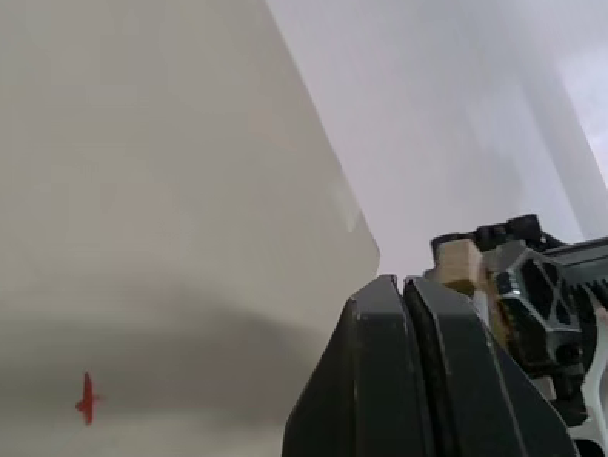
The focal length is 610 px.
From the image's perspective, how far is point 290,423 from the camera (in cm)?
6.7

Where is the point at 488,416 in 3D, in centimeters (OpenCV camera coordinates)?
(1.9, 2.0, 6.2)

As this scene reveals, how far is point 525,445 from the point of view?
0.060m

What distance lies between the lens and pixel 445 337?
7.2 cm

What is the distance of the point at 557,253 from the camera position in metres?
0.181

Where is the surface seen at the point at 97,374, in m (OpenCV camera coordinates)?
(-0.065, 0.046, 0.195)

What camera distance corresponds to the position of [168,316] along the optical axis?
0.246m

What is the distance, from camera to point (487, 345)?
7.1 centimetres

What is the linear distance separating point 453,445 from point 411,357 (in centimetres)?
1.3

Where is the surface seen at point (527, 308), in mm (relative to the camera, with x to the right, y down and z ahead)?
(55, 20, 145)

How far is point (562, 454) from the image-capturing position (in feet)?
0.199

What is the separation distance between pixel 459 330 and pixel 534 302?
85 millimetres

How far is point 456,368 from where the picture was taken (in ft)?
0.220

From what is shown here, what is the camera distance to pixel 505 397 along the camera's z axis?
0.064 meters
